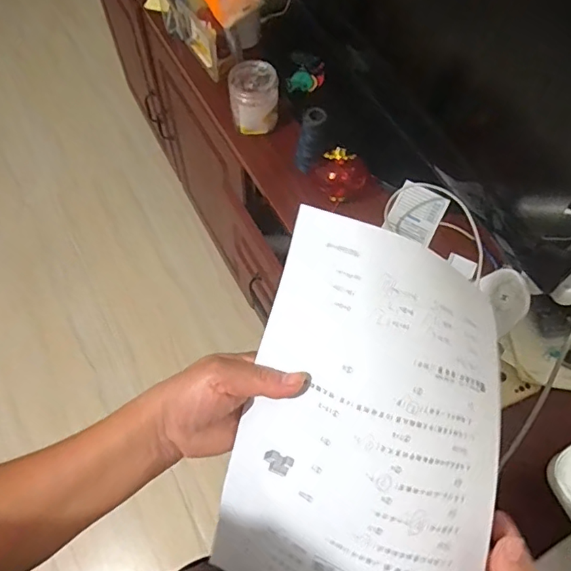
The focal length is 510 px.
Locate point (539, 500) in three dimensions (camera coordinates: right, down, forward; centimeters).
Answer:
(31.5, 26.7, 62.0)

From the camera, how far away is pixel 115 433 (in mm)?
340

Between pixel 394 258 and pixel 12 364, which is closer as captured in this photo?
pixel 394 258

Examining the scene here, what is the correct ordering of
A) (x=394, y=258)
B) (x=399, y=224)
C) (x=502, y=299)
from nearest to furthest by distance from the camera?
(x=394, y=258) < (x=502, y=299) < (x=399, y=224)

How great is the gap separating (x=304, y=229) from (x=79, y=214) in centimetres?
153.9

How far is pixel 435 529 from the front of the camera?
336 mm

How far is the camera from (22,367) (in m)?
1.42

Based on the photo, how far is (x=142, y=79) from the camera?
4.490 ft

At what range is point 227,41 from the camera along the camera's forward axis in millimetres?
918

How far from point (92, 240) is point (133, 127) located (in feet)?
1.37

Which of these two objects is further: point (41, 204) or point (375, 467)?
point (41, 204)

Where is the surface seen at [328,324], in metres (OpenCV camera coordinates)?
(0.028, 0.025, 0.331)

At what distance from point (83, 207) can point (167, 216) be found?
0.31m

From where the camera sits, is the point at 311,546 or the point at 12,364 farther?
the point at 12,364

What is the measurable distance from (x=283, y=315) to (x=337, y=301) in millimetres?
40

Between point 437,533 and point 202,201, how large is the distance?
3.687 feet

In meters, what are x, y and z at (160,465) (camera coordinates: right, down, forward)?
(-0.086, 0.124, 0.348)

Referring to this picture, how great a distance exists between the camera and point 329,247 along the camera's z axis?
1.065 feet

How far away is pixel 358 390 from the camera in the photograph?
12.84 inches

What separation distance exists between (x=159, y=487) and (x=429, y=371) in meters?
1.05

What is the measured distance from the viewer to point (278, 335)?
1.138 ft

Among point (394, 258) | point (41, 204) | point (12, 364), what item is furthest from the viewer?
point (41, 204)

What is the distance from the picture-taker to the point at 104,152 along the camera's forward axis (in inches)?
69.28
